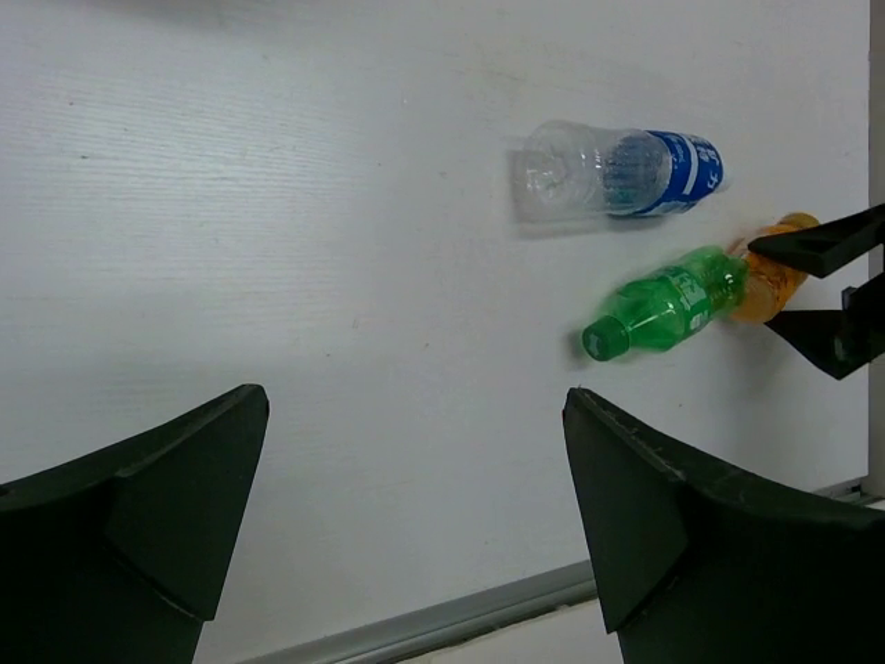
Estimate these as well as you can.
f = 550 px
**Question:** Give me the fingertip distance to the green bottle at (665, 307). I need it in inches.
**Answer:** 12.4 in

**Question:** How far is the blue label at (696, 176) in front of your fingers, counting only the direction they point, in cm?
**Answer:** 26.9 cm

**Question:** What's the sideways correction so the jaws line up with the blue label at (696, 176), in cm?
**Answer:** 20.1 cm to the right

